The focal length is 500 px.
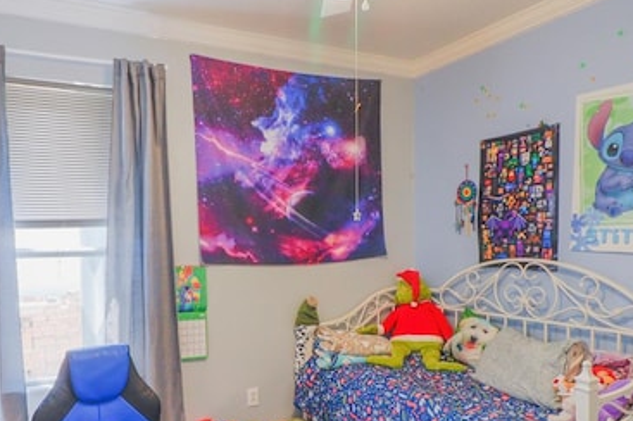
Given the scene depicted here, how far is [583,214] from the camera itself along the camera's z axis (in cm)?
268

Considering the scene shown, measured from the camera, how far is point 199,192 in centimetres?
289

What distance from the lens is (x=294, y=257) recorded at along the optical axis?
318 centimetres

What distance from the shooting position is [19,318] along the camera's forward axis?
91.6 inches

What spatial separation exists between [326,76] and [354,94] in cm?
23

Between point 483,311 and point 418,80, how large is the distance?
5.50 feet

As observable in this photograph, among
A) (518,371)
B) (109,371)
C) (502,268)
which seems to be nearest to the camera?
(109,371)

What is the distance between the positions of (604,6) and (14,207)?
10.1 ft

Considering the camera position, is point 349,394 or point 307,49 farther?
point 307,49

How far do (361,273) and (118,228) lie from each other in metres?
1.65

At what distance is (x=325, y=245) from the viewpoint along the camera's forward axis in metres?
3.30

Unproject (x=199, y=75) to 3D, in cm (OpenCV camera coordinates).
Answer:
(-69, -77, 292)

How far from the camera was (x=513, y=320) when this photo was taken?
9.76 feet

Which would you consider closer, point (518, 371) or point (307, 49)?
point (518, 371)

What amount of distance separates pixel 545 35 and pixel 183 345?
2607mm

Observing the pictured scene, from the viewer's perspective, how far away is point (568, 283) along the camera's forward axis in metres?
2.74

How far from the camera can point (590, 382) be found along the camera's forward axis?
1652mm

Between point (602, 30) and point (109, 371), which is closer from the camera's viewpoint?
point (109, 371)

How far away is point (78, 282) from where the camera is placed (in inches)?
104

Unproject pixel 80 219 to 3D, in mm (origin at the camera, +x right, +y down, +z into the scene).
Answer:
(-1279, 53, 2595)

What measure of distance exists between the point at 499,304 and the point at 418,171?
1.11m

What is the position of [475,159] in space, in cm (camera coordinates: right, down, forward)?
(97, -30, 330)

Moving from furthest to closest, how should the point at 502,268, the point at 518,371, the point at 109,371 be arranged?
the point at 502,268, the point at 518,371, the point at 109,371
